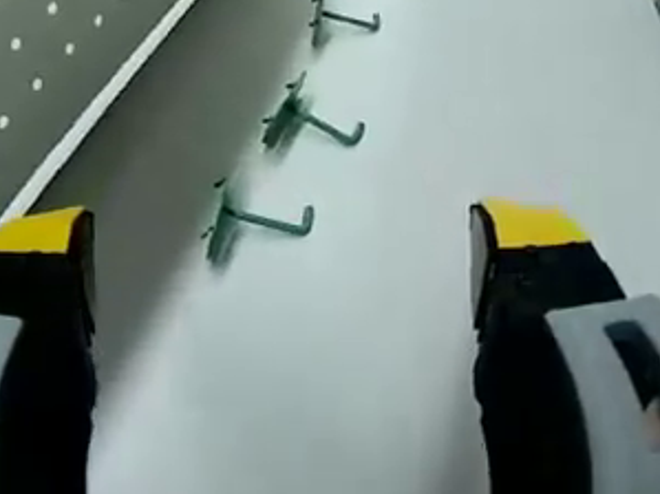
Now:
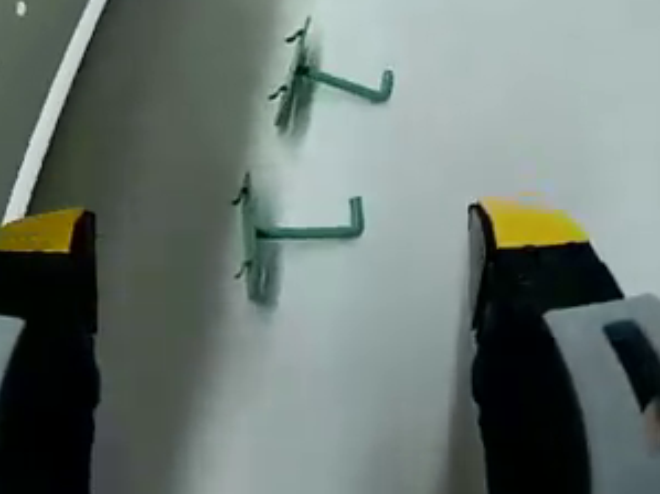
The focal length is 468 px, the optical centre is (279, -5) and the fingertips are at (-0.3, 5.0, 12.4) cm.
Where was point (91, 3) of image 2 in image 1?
[120, 73]
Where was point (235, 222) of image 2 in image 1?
[213, 202]
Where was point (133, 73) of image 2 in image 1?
[146, 118]
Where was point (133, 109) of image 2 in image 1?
[141, 139]
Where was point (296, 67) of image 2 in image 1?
[289, 105]
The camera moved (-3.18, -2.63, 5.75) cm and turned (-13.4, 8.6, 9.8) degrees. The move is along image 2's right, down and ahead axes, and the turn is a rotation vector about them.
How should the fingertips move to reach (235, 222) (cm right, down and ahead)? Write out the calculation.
Same point in image 1: (213, 202)
Lens distortion: noticeable, but triangulation still works here
Without the rotation = (213, 202) rotated by (13.4, -8.6, -9.8) degrees = (173, 99)
Disparity in y = 99 - 222 = -123 px
Pixels from centre = 99 - (-5) = 104 px
Depth = (focal length * move down - pixels from centre * move ahead) / disparity = (468 * (-2.63) - 104 * 5.75) / (-123) = (-1230.84 - 598) / (-123) = -1828.84 / (-123) = 14.9 cm
Right of the camera: about -1.5 cm
Down from the camera: about 7.9 cm
Offset = (right, down, depth) - fingertips = (-1.5, 7.9, 14.9) - (-0.3, 5.0, 12.4) = (-1.2, 2.9, 2.5) cm
Would closing now pinch that exact spot? no
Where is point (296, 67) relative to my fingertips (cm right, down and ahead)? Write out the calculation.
Same point in image 1: (289, 105)
Lens distortion: small
Without the rotation = (289, 105) rotated by (13.4, -8.6, -9.8) degrees = (228, -3)
Disparity in y = -3 - 67 = -70 px
Pixels from centre = -3 - (-5) = 2 px
Depth = (focal length * move down - pixels from centre * move ahead) / disparity = (468 * (-2.63) - 2 * 5.75) / (-70) = (-1230.84 - 11.5) / (-70) = -1242.34 / (-70) = 17.7 cm
Right of the camera = (x - centre x) * depth / focal length = (296 - 279) * 17.7 / 468 = 0.6 cm
Down from the camera = (y - centre y) * depth / focal length = (67 - (-5)) * 17.7 / 468 = 2.7 cm
Offset = (right, down, depth) - fingertips = (0.6, 2.7, 17.7) - (-0.3, 5.0, 12.4) = (0.9, -2.3, 5.3) cm
Would closing now pinch that exact spot? no
